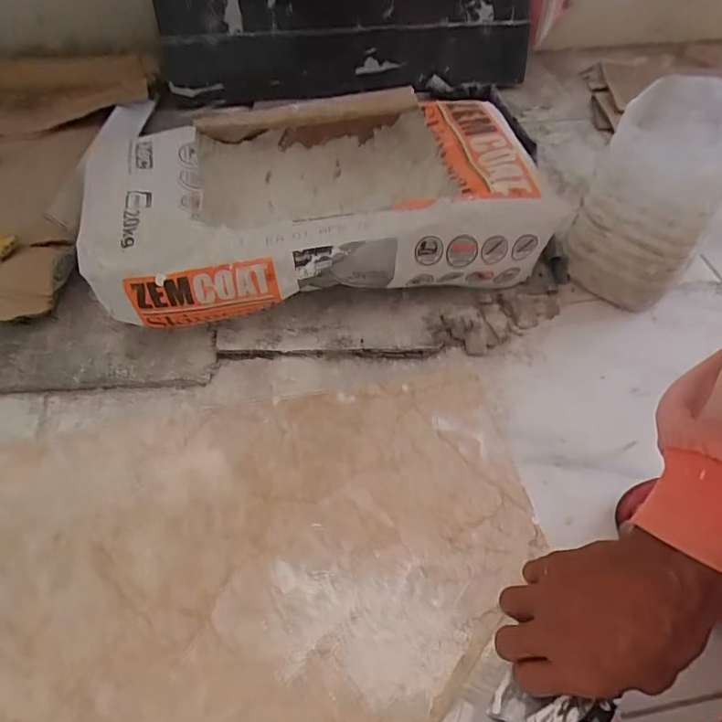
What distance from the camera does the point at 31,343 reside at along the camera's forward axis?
0.559m

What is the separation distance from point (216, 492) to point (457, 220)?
339mm

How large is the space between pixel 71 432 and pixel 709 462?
1.689ft

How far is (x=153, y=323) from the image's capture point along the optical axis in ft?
1.722

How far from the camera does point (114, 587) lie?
16.66 inches

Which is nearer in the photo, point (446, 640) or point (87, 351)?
point (446, 640)

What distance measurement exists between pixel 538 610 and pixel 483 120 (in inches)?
20.50

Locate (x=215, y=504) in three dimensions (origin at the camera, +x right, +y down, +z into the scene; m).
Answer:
(-0.128, 0.126, 0.463)

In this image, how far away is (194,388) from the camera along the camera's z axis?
0.540m

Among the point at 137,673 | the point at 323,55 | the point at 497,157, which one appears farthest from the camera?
the point at 323,55

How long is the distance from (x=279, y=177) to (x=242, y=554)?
46.3cm

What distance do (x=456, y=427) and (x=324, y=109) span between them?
16.02 inches

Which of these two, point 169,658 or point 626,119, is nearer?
point 169,658

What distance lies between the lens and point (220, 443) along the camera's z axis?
1.633 ft

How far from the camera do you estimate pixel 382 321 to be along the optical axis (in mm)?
590

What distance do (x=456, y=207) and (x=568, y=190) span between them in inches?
13.18

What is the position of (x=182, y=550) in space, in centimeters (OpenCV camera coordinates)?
(-14.9, 15.8, 44.1)

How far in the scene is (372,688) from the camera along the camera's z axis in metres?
0.383

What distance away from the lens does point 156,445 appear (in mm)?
499

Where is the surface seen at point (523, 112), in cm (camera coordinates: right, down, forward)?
(26.7, -40.8, 87.0)

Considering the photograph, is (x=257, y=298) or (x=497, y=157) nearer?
(x=257, y=298)

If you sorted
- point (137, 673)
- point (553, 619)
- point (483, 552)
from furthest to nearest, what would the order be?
point (483, 552) → point (137, 673) → point (553, 619)

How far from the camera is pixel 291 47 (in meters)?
0.784
